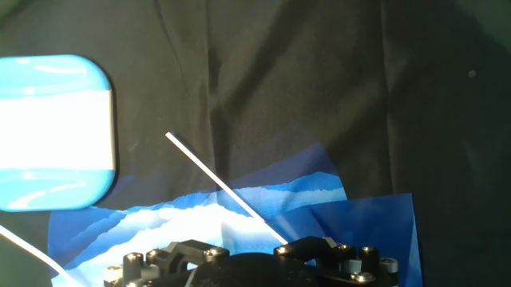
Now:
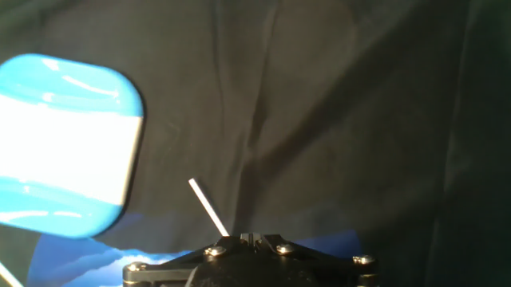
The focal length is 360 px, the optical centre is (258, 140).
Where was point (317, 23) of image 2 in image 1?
out of view
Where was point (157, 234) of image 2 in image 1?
[151, 189]
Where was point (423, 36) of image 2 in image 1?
out of view
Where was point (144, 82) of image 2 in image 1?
[104, 60]
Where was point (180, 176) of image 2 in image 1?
[157, 132]
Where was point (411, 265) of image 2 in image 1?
[375, 161]
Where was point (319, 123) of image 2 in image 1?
[268, 58]
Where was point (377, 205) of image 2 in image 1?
[334, 117]
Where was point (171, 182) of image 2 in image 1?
[151, 141]
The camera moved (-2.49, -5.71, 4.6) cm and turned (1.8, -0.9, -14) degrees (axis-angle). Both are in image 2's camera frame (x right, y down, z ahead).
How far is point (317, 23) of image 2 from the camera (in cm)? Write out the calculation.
Same point in image 1: out of view, so can't triangulate
Depth: about 37.7 cm
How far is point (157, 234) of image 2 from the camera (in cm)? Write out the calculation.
Same point in image 1: (151, 189)
Lens distortion: small
Without the rotation = (151, 189) rotated by (-1.8, 0.9, 14) degrees = (147, 174)
Disparity in y = 174 - 234 = -60 px
Pixels from centre = 174 - 140 = 34 px
Depth = (focal length * move down - pixels from centre * move ahead) / disparity = (360 * (-5.71) - 34 * 4.6) / (-60) = (-2055.6 - 156.4) / (-60) = -2212 / (-60) = 36.9 cm
